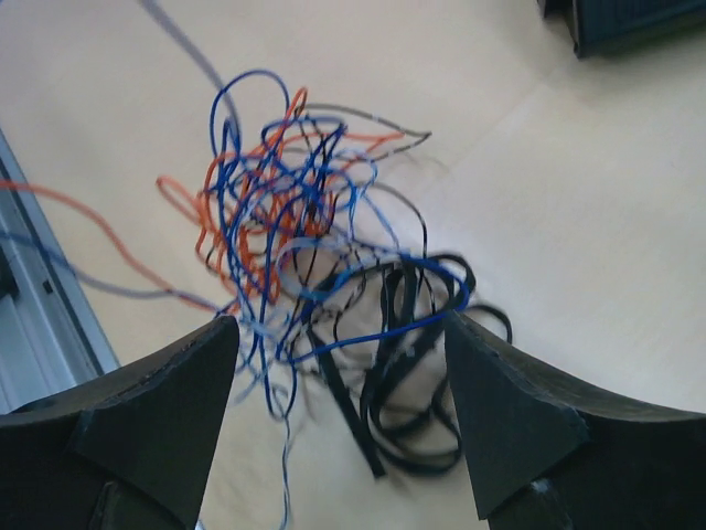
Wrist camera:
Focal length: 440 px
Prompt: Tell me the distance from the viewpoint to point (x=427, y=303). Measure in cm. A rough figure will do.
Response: approx. 21 cm

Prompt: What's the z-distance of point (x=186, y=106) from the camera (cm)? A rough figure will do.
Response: approx. 31 cm

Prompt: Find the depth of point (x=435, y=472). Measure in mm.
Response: approx. 184 mm

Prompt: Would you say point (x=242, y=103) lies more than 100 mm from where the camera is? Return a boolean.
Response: true

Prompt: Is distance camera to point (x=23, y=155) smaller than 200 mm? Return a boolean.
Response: false

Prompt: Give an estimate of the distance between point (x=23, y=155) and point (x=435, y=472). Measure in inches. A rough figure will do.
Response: approx. 16 in

